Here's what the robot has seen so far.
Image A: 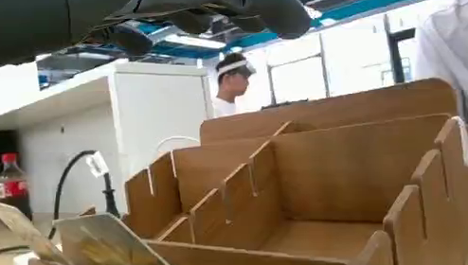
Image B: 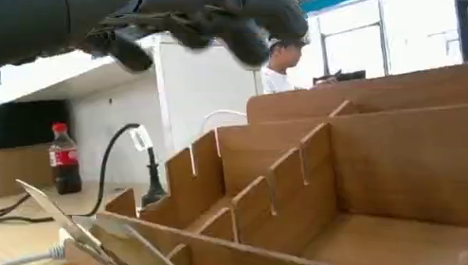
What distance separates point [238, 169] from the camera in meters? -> 0.291
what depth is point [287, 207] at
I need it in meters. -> 0.204
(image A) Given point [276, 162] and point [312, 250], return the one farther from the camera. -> point [276, 162]
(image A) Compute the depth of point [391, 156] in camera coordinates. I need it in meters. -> 0.213
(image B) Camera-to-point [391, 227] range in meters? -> 0.204
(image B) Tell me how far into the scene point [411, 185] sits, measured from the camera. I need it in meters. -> 0.201
